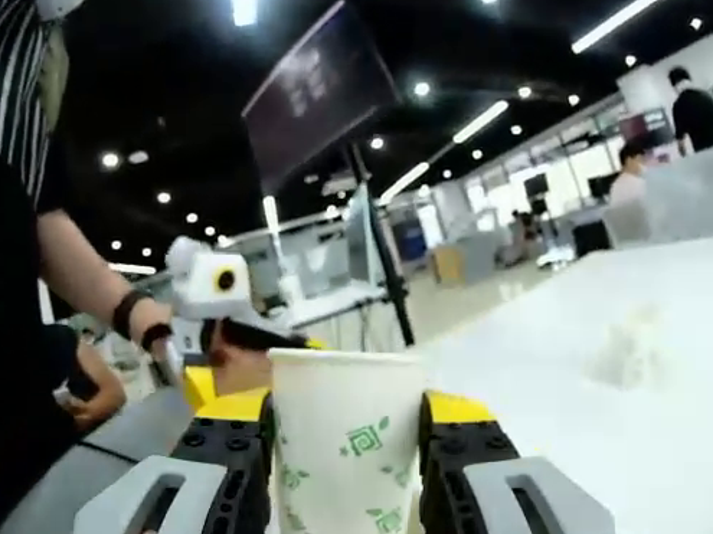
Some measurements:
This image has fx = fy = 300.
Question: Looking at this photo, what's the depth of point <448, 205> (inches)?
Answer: 216.1 in

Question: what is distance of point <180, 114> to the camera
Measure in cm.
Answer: 229.3 cm

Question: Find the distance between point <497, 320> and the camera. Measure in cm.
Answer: 67.6 cm

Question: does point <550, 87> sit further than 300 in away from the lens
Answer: no

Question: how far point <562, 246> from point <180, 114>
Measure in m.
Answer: 5.656 m

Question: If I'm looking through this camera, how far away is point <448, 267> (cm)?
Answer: 526.6 cm

